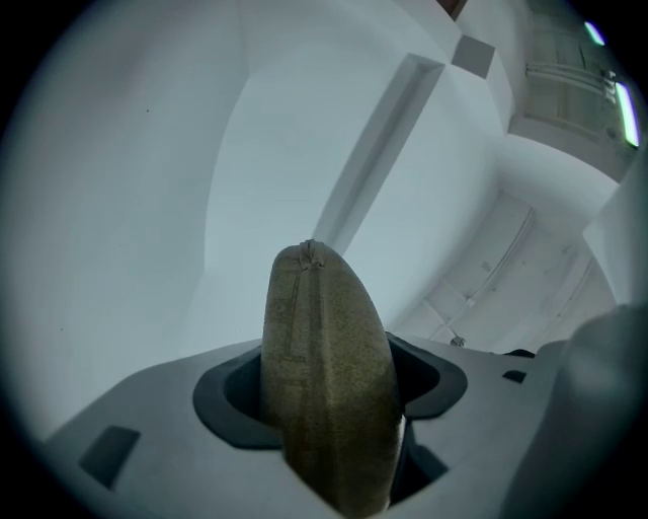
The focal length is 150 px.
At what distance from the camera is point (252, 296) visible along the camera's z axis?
3.345 ft

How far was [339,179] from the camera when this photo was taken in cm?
75.9

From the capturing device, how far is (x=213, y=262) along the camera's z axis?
776mm

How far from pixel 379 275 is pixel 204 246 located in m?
1.16

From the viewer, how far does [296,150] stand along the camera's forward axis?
61.0 cm

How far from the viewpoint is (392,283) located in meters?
1.27

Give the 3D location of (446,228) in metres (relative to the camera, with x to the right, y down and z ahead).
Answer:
(0.976, -0.269, 1.096)

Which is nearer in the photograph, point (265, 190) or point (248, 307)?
point (265, 190)

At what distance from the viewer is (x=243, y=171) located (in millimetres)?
589

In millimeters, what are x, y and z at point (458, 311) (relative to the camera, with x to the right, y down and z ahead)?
(1534, 614, 1468)

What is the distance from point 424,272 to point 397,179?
41.49 inches

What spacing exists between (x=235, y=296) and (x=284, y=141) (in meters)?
1.00

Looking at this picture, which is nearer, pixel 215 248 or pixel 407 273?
pixel 215 248

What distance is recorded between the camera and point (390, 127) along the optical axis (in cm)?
64.5

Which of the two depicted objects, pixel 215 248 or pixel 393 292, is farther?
pixel 393 292

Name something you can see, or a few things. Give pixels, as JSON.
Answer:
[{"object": "glasses case", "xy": [326, 386]}]

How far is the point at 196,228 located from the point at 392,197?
971mm

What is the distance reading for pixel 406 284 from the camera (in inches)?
54.41
